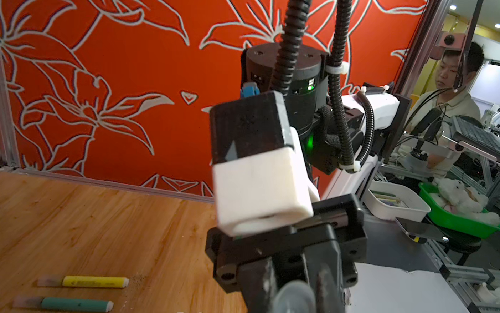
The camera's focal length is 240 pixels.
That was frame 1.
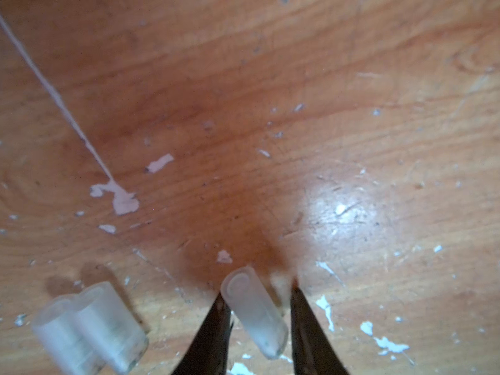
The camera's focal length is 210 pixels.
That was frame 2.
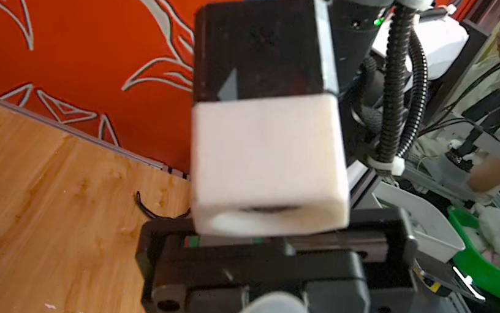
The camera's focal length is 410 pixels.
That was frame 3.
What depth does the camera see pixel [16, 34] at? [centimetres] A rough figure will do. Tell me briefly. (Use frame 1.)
Pixel [16, 34] sits 64 centimeters from the camera.
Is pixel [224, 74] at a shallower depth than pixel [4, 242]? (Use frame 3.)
yep
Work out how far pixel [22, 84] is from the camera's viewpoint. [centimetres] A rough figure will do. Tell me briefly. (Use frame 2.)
The distance between the lens and pixel [22, 84] is 7 centimeters.
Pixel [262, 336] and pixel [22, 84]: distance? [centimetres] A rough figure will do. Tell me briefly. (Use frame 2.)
The distance of pixel [262, 336] from pixel [22, 84] is about 12 centimeters.
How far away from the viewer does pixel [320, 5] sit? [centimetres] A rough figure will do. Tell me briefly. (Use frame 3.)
From the lens, pixel [320, 5] is about 9 centimeters away.
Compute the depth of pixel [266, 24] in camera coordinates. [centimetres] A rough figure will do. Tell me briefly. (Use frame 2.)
Pixel [266, 24] sits 6 centimeters from the camera.
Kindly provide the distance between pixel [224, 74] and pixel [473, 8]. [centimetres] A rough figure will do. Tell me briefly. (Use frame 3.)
Pixel [224, 74] and pixel [473, 8] sit about 75 centimeters from each other.
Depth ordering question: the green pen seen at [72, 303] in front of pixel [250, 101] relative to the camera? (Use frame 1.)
nope
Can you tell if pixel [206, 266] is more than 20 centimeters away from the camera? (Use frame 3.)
nope
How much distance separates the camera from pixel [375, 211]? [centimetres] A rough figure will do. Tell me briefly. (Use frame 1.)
The camera is separated from pixel [375, 211] by 80 centimeters.
